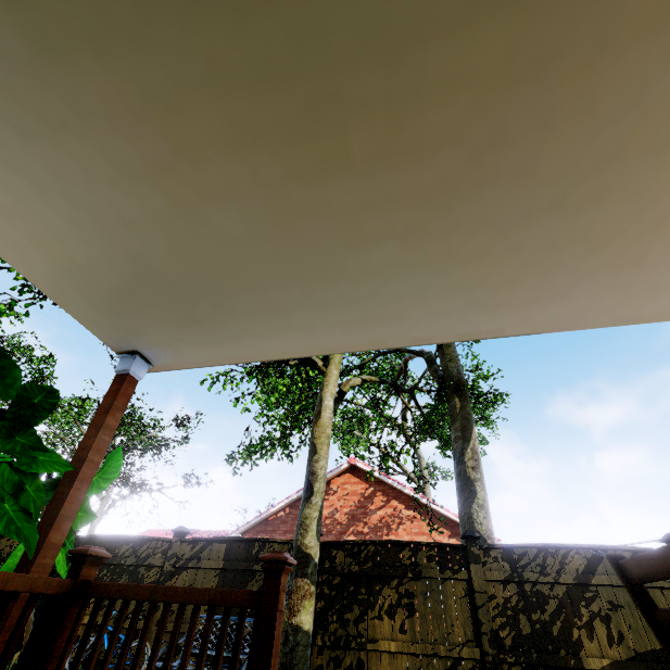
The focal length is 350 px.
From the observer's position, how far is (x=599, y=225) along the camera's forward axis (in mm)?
1845

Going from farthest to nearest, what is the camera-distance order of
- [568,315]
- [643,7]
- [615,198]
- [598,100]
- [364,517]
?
[364,517], [568,315], [615,198], [598,100], [643,7]

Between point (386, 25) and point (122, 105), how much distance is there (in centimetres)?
114

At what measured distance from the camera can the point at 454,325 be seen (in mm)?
2503

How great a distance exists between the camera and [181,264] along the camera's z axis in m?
2.18

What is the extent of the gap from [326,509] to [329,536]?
107 cm

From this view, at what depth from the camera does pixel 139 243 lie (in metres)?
2.08

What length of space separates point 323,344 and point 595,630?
256 inches

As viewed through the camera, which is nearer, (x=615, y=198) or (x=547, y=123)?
(x=547, y=123)

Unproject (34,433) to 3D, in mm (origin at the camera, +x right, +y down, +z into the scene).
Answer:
(-1739, 571, 1982)

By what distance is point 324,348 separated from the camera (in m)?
2.79

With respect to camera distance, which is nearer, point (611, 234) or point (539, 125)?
point (539, 125)

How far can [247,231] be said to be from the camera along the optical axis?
6.48 feet

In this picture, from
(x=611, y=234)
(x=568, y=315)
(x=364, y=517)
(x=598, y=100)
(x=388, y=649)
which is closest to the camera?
(x=598, y=100)

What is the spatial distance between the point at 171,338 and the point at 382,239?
6.15 ft

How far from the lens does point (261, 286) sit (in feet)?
7.53

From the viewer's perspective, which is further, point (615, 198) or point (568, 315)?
point (568, 315)

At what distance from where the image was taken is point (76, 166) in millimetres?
1726

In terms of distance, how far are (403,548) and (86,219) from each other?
706cm

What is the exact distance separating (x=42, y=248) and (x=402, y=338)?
244 cm

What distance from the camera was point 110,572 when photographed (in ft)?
24.4

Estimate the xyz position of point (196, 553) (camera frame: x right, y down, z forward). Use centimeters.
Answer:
(-295, 463, 729)

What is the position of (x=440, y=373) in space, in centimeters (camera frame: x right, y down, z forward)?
(388, 140, 1283)
